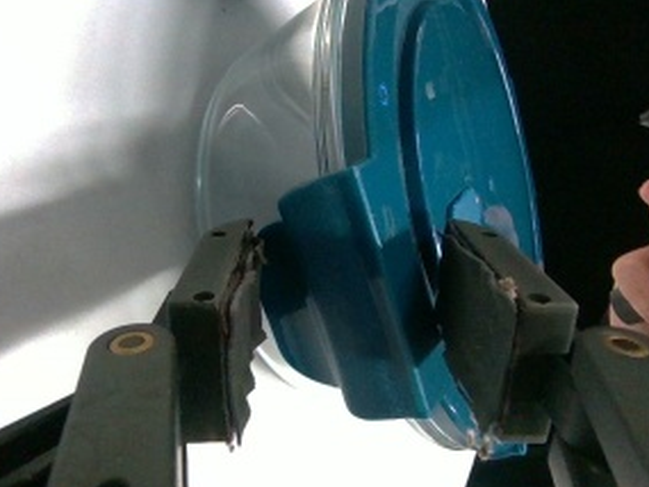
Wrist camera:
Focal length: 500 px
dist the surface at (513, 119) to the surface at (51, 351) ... 16.9cm
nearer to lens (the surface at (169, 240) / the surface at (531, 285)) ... The surface at (531, 285)
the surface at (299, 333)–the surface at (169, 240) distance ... 5.2cm
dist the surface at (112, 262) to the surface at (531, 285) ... 9.3cm
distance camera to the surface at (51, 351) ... 10.3cm
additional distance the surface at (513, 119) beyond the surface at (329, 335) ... 9.8cm
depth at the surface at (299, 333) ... 10.4cm
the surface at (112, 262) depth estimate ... 11.8cm
